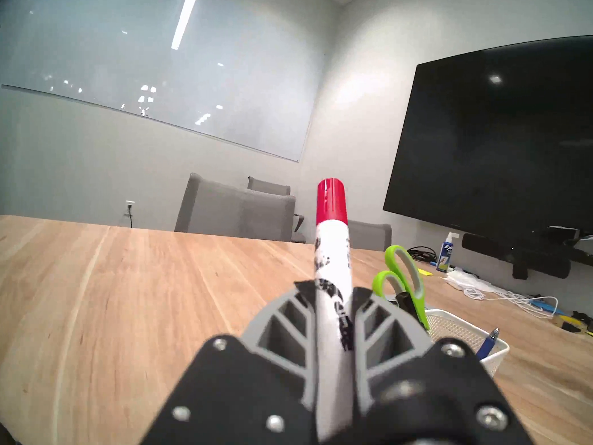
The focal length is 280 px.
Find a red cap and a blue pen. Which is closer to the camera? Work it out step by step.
Red cap: at (331, 202), depth ≈ 15.4 cm
Blue pen: at (489, 342), depth ≈ 27.1 cm
Depths: 15.4 < 27.1
Closer: red cap
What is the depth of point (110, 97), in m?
1.844
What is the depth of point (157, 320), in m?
0.342
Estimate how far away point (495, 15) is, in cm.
140.6
